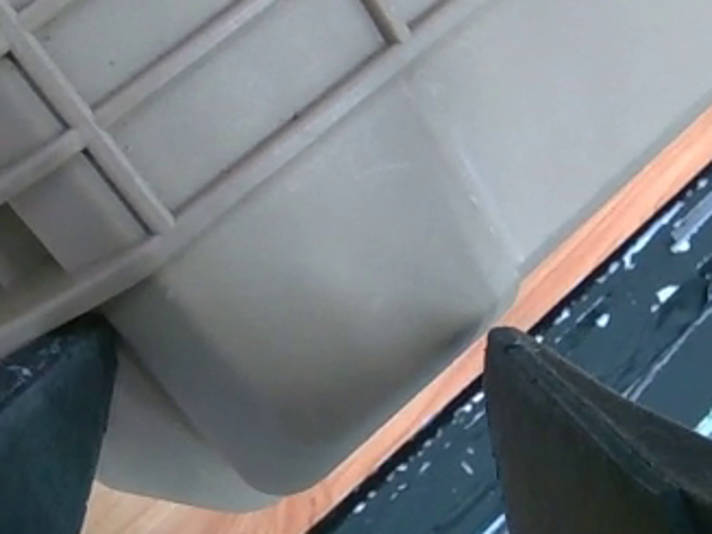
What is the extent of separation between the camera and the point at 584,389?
0.111 metres

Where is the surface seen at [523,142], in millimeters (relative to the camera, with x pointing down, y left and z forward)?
(-21, -28, 144)

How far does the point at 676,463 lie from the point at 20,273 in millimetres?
97

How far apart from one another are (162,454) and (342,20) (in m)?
0.078

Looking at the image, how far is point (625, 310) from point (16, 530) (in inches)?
15.89

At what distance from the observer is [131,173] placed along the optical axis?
11.4cm

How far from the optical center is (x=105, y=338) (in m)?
0.138

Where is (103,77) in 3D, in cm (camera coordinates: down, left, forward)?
(-2.5, 3.4, 11.1)

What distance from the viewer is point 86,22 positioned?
0.108 m

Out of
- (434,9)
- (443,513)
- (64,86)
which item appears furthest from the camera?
(443,513)

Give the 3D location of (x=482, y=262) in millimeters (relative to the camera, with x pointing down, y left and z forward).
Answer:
(-1, -21, 145)

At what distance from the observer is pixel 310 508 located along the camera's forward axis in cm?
39.8

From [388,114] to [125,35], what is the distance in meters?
0.042

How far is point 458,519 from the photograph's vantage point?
1.432 feet

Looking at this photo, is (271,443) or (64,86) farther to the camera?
(271,443)

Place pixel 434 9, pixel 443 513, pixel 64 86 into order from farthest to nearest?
pixel 443 513, pixel 434 9, pixel 64 86

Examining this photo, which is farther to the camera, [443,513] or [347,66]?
[443,513]

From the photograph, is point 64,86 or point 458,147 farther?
point 458,147

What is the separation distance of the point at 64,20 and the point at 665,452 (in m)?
0.088

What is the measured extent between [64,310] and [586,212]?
0.301ft

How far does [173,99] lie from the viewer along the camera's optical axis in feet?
0.378

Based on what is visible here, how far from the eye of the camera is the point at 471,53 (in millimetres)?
135

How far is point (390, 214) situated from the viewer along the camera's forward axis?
0.443 ft
